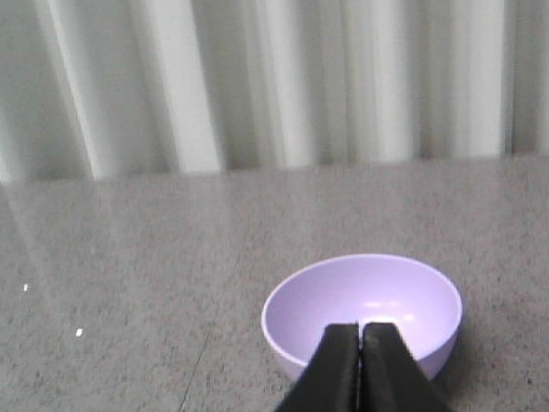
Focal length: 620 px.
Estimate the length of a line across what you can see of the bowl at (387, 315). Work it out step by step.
Real size ≈ 13.1 cm
Opposite edges: (261, 317), (460, 315)
Size in the image = √((460 - 261)² + (317 - 315)²) = 199 px
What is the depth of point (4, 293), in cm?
56.9
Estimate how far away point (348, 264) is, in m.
0.469
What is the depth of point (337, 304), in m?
0.466
